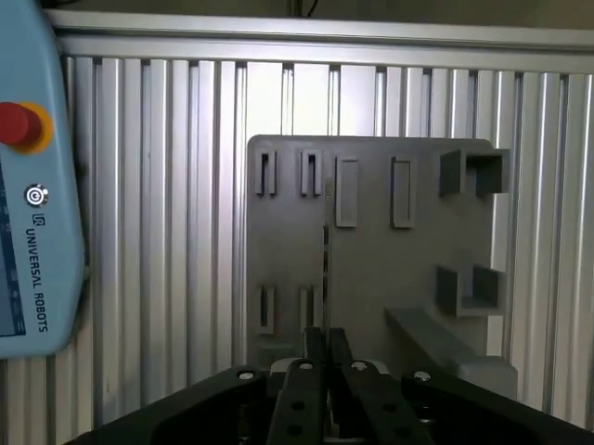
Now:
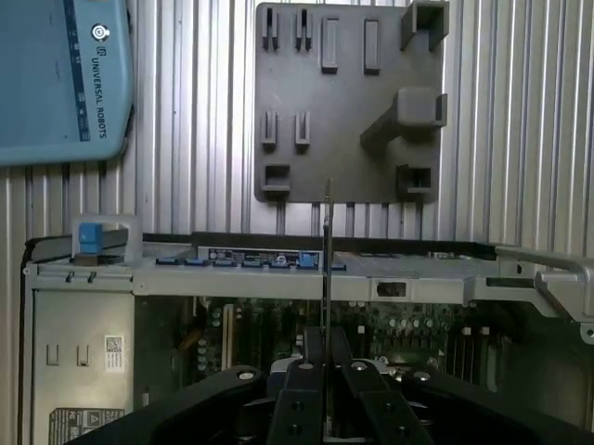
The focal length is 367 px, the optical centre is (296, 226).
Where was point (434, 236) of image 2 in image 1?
hidden
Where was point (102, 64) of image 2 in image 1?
[40, 237]
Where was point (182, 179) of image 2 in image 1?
[153, 364]
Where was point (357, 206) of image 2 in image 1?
hidden
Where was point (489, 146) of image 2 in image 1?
[552, 313]
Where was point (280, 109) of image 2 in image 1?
[280, 280]
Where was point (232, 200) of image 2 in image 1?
hidden
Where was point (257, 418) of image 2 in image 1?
on the gripper
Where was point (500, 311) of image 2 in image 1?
out of view
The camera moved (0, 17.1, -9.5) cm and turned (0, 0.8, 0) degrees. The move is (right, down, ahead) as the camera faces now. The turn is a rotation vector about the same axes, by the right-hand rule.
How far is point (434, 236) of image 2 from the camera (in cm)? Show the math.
Same point in image 1: hidden, so can't triangulate
Depth by eye: about 42.2 cm
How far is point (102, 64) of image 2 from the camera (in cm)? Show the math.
Same point in image 1: (40, 237)
Lens distortion: small
With the camera's turn undone = (40, 237) rotated by (0, -0.8, 0) degrees = (32, 237)
Shift in y = 237 - 64 = 173 px
Pixels from centre = 237 - 226 = 11 px
Depth = (focal length * move down - pixels from centre * move ahead) / shift = (367 * 17.1 - 11 * (-9.5)) / 173 = (6275.7 - (-104.5)) / 173 = 6380.2 / 173 = 36.9 cm
